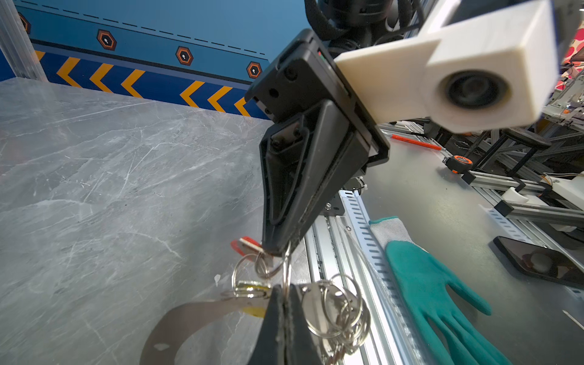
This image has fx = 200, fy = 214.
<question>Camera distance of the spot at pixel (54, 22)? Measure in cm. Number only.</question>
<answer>52</answer>
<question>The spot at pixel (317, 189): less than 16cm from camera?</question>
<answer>Yes</answer>
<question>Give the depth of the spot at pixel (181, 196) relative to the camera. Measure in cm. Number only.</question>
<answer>34</answer>
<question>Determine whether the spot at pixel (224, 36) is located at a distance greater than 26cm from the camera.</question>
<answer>Yes</answer>
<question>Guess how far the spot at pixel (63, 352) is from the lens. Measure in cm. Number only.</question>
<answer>18</answer>
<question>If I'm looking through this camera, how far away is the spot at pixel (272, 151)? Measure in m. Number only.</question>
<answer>0.14</answer>
